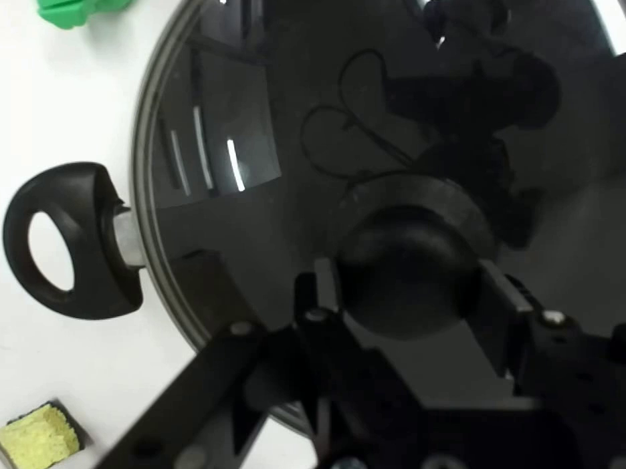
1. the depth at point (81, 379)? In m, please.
Seen from the camera, point (81, 379) lies at a depth of 0.407 metres.
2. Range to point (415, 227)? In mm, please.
The z-distance from the camera to point (415, 227) is 151 millimetres.
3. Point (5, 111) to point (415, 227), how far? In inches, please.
As the crow flies, point (5, 111) to point (415, 227) is 12.7 inches.
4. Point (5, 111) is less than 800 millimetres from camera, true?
Yes
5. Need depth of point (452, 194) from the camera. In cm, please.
The depth of point (452, 194) is 16.1 centimetres.
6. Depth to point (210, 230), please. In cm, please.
Along the camera's viewing axis, point (210, 230) is 21.7 centimetres out.
